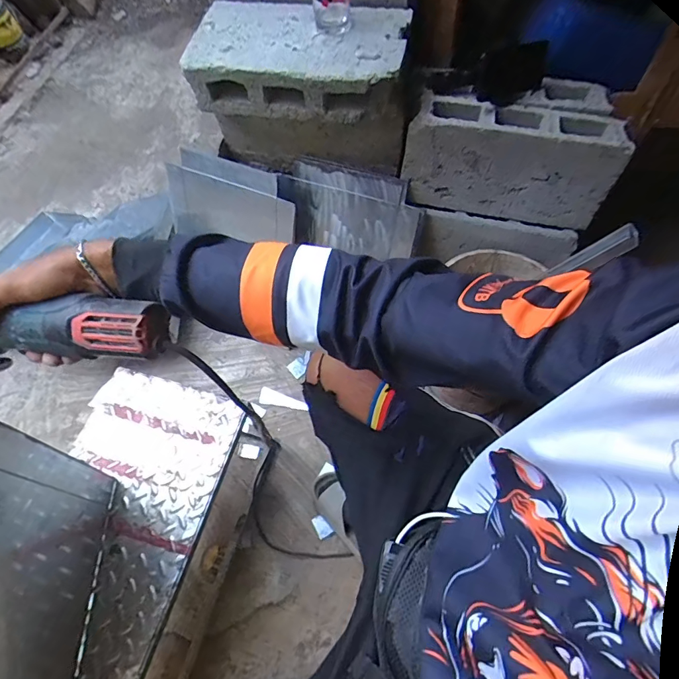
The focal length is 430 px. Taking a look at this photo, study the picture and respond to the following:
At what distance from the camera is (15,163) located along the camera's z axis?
165.9cm

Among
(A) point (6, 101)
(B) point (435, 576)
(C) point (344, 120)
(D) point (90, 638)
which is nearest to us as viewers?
(B) point (435, 576)

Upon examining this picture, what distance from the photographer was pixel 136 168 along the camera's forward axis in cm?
167.9

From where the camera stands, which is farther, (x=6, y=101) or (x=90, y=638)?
(x=6, y=101)

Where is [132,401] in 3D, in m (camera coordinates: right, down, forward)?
(-0.425, 0.127, 0.883)

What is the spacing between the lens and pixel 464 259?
1.015 m

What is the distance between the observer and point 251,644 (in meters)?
0.931

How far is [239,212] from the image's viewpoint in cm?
107.9

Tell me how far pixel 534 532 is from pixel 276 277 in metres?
0.271

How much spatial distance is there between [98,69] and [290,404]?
1881 mm

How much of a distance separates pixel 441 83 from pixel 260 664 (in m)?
1.268

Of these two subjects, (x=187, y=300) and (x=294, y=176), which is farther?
(x=294, y=176)

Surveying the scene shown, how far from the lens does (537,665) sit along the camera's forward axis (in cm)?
23.9

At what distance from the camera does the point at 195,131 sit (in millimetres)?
1782

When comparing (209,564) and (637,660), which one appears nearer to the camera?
(637,660)

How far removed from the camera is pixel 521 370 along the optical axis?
0.265 metres

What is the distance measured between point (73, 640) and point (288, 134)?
39.97 inches

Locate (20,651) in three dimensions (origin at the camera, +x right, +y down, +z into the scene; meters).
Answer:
(-0.498, 0.487, 0.673)

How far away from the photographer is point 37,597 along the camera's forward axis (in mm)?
700

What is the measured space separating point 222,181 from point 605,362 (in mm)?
956

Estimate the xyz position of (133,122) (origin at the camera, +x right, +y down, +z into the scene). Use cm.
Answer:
(-88.7, -93.3, 185.6)

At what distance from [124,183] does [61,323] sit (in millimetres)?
1494

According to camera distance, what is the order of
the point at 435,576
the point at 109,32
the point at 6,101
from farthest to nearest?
the point at 109,32 → the point at 6,101 → the point at 435,576
